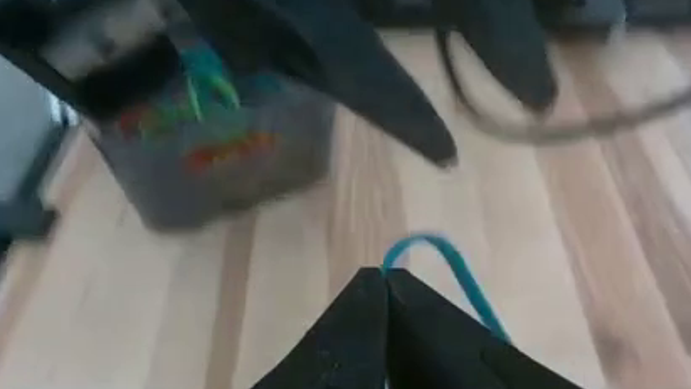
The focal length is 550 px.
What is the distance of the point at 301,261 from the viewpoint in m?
0.31

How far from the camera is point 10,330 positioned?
281 millimetres

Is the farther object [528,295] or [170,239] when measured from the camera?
[170,239]

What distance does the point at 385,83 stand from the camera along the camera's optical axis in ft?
0.38

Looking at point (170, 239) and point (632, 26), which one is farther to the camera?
point (632, 26)

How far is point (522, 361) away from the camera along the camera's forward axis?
6.8 centimetres

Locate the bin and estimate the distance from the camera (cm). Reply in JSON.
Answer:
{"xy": [221, 157], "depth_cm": 29.3}

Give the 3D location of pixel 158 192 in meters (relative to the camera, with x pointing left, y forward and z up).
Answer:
(0.101, 0.293, 0.001)

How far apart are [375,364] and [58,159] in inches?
14.28

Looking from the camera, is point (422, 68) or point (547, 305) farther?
point (422, 68)

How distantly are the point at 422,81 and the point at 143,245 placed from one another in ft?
0.77

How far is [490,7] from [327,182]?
0.785 ft

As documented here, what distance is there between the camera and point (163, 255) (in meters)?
0.31

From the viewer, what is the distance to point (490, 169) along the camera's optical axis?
0.35 metres

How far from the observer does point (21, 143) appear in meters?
0.38

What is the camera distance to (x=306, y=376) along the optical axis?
0.06 m

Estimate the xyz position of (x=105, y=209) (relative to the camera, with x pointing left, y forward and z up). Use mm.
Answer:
(150, 335, -9)

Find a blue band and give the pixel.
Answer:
(439, 277)

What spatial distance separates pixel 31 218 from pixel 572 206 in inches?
12.91
